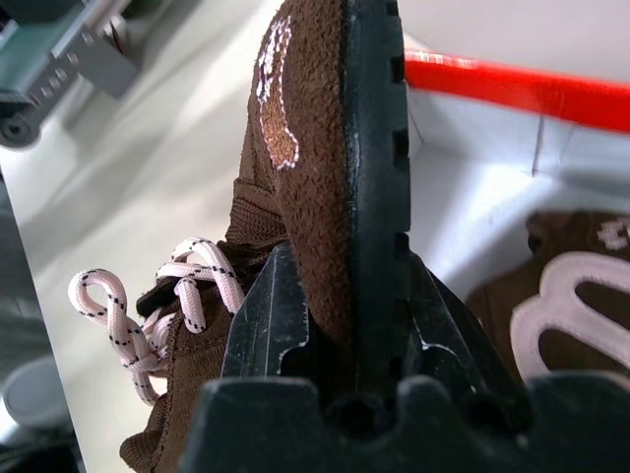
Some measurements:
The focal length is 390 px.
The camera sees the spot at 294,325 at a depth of 2.5 inches.
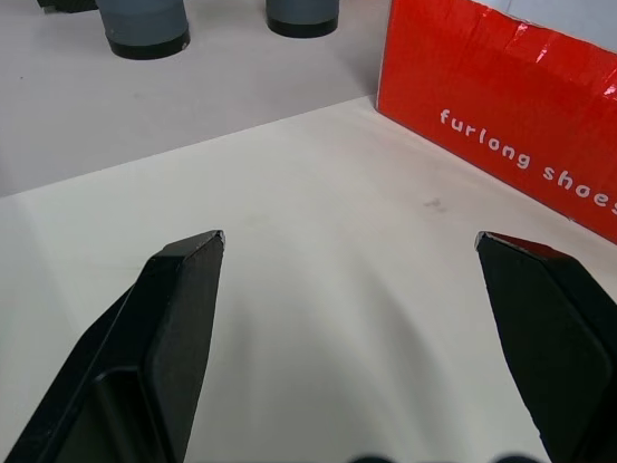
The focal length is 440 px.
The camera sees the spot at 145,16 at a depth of 12.6 inches.
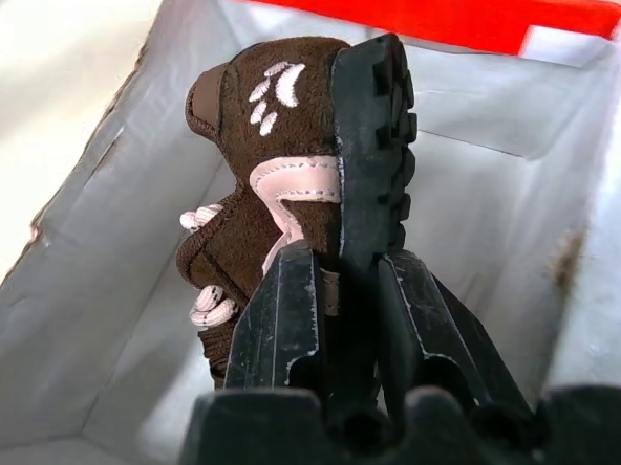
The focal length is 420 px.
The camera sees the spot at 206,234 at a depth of 5.3 inches.
